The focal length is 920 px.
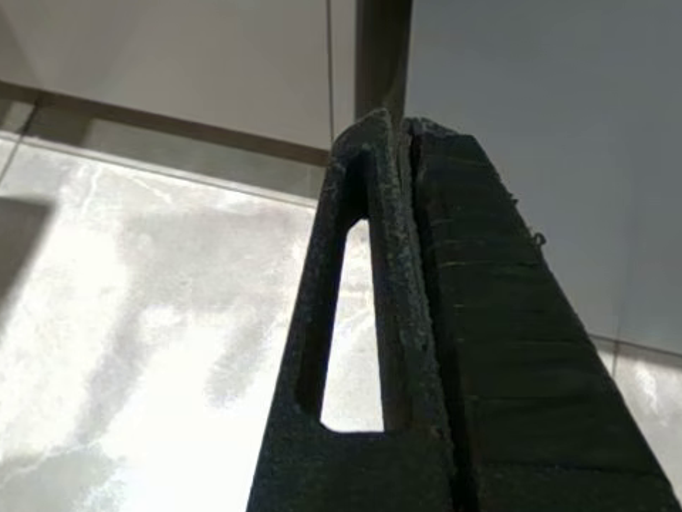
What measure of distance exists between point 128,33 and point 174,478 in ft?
1.268

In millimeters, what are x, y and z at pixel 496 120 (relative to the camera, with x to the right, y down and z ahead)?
(90, -79, 528)

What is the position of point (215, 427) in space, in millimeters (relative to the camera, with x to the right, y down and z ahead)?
(-113, 151, 835)

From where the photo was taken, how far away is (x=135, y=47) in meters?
0.758

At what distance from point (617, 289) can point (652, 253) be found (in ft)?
0.248

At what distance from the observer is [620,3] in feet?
1.334

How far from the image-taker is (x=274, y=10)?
2.134 ft

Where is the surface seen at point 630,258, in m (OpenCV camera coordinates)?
(0.203, 0.000, 0.648)

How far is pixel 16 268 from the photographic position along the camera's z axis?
899 millimetres

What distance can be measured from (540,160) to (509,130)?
0.117 ft

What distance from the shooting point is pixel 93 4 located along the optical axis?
0.716m

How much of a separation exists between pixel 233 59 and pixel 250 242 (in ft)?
0.720

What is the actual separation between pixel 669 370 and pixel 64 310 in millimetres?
558

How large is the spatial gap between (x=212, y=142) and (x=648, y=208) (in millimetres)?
488

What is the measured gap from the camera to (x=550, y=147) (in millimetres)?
539

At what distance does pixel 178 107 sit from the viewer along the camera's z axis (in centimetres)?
83.4

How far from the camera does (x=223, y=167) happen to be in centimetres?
91.8

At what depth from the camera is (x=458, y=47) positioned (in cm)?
47.3
